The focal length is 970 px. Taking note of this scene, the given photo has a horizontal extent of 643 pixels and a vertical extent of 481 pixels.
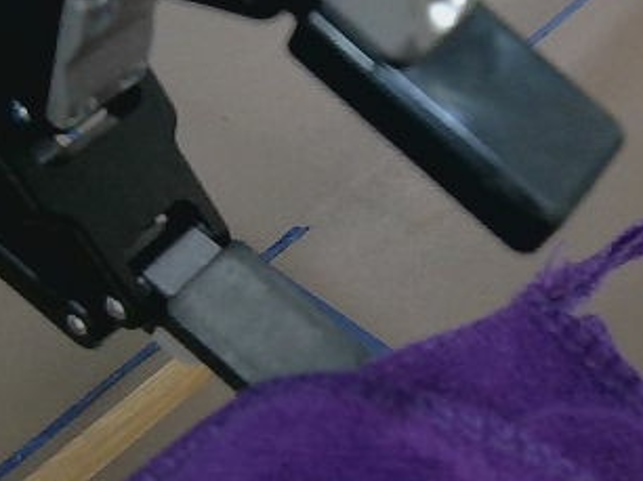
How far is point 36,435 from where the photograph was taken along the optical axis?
1.850 ft

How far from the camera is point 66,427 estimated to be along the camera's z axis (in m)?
0.562

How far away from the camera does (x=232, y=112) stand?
29.14 inches

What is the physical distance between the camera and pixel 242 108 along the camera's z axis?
2.432 feet

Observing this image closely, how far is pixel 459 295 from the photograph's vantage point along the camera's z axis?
0.548m

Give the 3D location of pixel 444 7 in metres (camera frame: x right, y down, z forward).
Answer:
(0.022, -0.041, 0.173)

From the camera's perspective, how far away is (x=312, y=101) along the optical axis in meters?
0.723

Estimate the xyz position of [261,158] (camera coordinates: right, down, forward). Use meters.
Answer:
(-0.042, -0.057, 0.690)

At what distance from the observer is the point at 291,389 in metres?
0.181

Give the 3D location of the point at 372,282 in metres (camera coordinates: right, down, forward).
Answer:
(0.031, 0.025, 0.575)

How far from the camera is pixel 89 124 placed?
0.249m

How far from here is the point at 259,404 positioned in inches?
7.21

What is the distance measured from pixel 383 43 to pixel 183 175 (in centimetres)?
11.8
